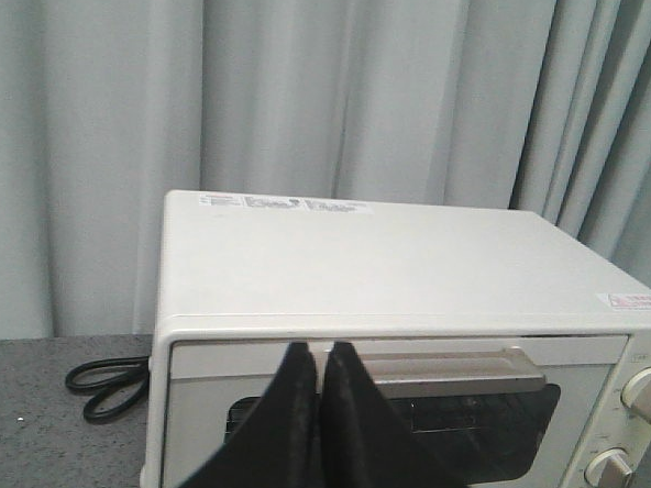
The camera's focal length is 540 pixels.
1. How far apart are the spot at (152, 461) and the spot at (271, 342) in real space, point to point?
About 10.0 cm, straight-line.
2. Give the depth of the spot at (170, 230) relative to the camera.
It's about 37.8 cm away.
3. Based on this photo, what's the distance between the spot at (386, 485) and the spot at (37, 166)?
roughly 53.3 cm
4. What's the distance to the spot at (386, 485) from the camera position?
Estimated at 6.6 cm.
5. Could you tell me how far apart the spot at (274, 422) and the spot at (170, 230) really are?
Somewhere around 31.6 cm.
